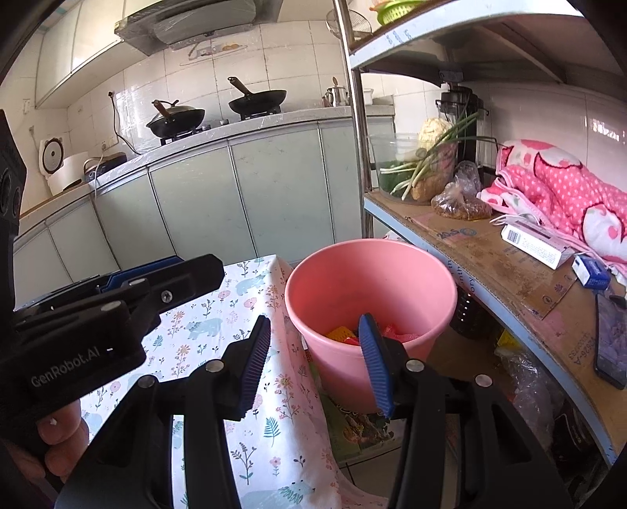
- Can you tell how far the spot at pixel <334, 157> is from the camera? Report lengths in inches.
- 40.3 inches
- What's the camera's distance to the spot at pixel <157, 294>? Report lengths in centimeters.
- 7.8 centimeters
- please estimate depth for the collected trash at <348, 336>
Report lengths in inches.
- 16.5 inches
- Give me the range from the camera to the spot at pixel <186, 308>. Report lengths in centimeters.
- 36.3 centimeters
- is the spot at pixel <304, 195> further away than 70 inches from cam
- No
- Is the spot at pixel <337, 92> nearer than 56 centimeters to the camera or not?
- No
